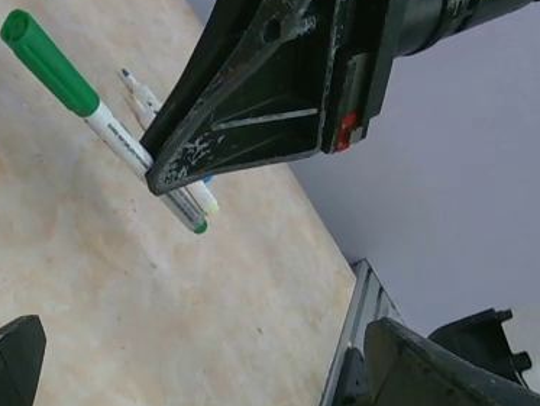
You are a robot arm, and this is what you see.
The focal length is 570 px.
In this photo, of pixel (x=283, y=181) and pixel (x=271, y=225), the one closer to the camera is pixel (x=271, y=225).
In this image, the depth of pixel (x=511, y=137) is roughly 27.0 inches.
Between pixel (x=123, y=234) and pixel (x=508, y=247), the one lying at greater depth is pixel (x=508, y=247).
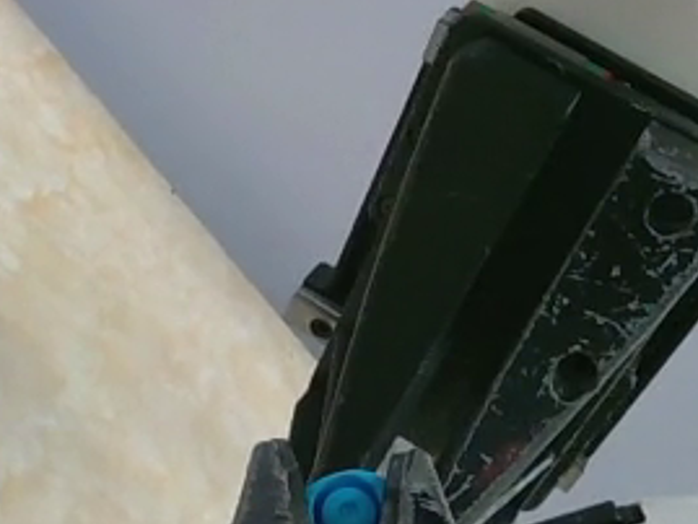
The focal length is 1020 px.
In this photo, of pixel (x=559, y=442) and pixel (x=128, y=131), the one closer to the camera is pixel (x=559, y=442).
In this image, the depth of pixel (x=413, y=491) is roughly 4.6 inches.
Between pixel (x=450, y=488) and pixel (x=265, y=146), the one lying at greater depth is pixel (x=265, y=146).
